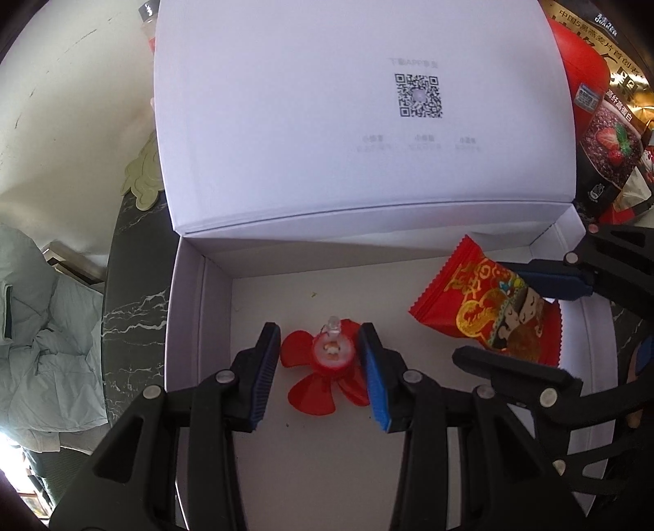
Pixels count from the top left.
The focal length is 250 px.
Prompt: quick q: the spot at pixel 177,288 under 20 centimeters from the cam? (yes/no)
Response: yes

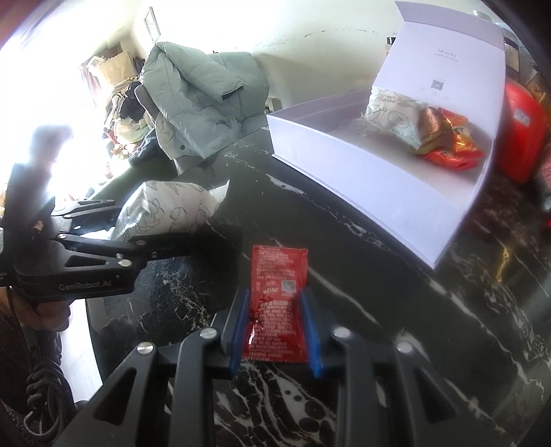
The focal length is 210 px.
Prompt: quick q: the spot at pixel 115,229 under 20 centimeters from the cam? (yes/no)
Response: yes

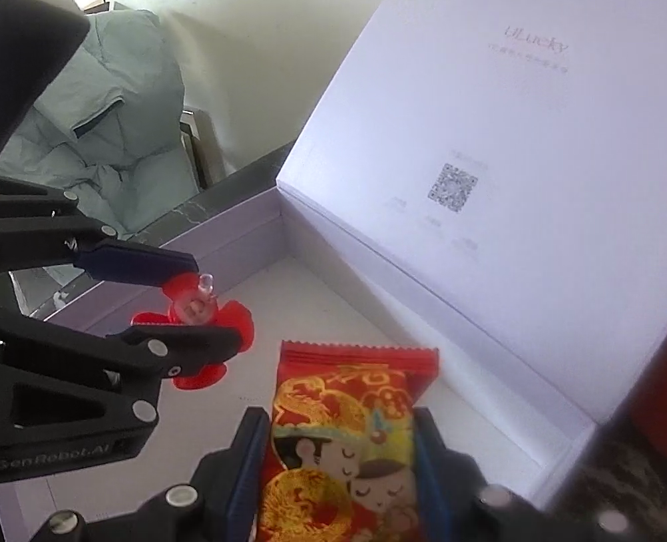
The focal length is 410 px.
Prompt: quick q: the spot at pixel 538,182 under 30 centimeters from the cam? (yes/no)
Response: yes

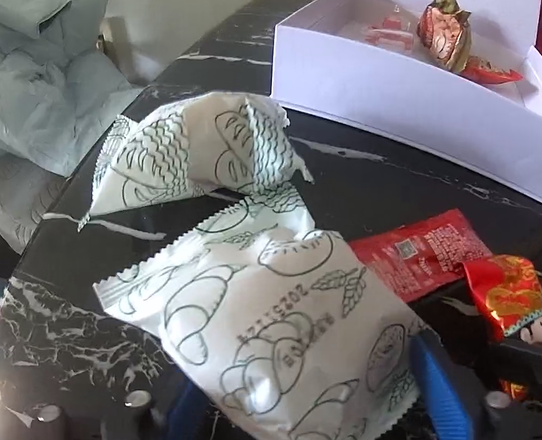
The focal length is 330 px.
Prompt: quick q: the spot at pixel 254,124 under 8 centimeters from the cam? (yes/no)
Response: no

